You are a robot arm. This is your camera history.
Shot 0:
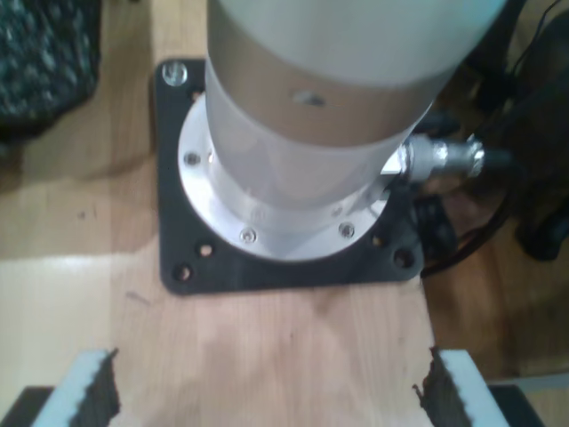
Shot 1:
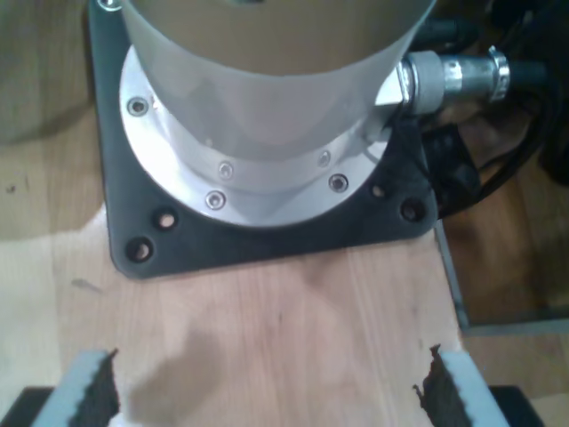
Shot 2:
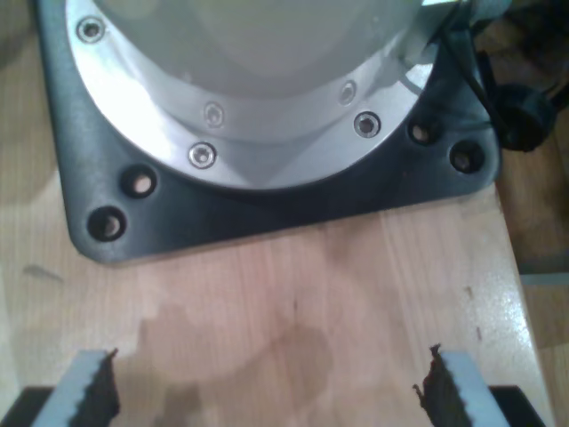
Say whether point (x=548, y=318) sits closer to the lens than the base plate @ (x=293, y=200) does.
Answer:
no
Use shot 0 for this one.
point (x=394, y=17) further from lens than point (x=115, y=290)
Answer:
no
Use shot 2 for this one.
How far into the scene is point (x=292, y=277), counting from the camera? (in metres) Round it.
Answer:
Roughly 0.18 metres.
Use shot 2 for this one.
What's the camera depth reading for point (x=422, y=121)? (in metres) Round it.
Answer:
Roughly 0.19 metres.
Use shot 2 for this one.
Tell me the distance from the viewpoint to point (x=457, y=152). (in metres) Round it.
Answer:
About 0.19 metres from the camera.
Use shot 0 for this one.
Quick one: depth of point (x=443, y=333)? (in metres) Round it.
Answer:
Close to 1.14 metres.
